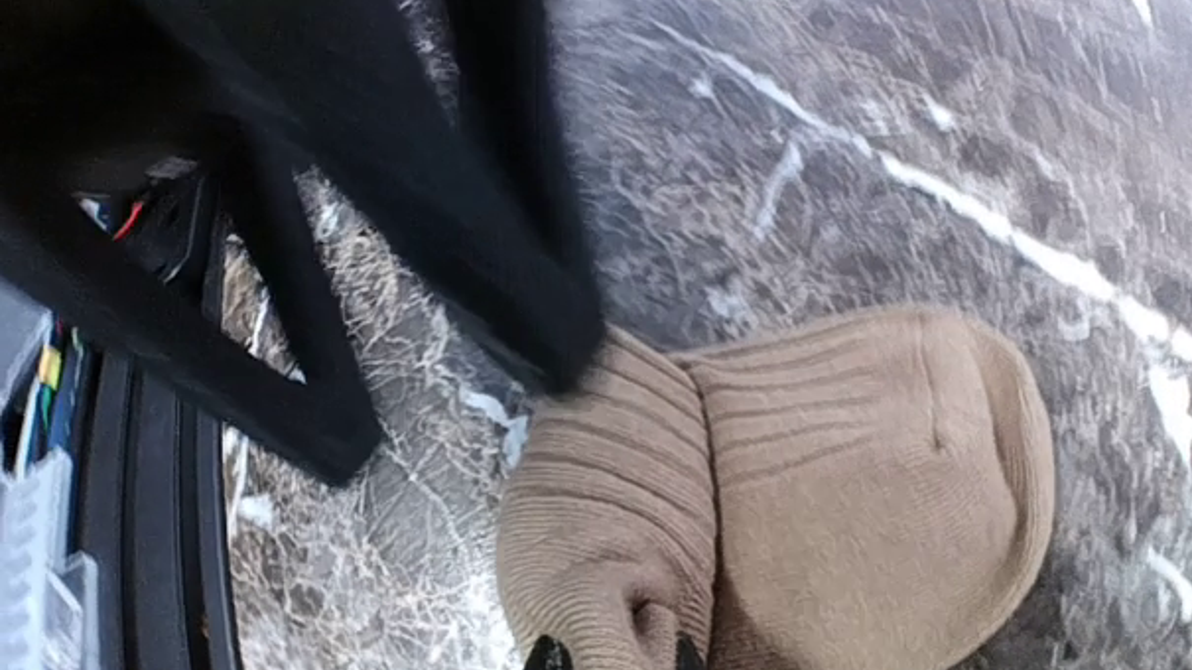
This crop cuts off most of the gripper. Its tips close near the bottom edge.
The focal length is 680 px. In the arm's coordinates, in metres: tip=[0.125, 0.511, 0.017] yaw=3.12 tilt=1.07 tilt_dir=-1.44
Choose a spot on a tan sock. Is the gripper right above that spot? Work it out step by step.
Tan sock: pixel (873, 444)
Where the gripper would land: (614, 665)
Error right in the image ≈ 0.045 m
Error up in the image ≈ 0.035 m
Image right, in the arm's axes = (cos(yaw), sin(yaw)) = (cos(3.12), sin(3.12)) = (-1.000, 0.022)
Image up, in the arm's axes = (-sin(yaw), cos(yaw)) = (-0.022, -1.000)
Move = error right × image right + error up × image up = 0.045 × (-1.000, 0.022) + 0.035 × (-0.022, -1.000) = (-0.046, -0.034) m
Goal = tip + move = (0.125, 0.511) + (-0.046, -0.034) = (0.079, 0.477) m
Distance to move = √((-0.046)² + (-0.034)²) = 0.057 m
Lined up (within 0.02 m)? 0.057 ≥ 0.02, so no
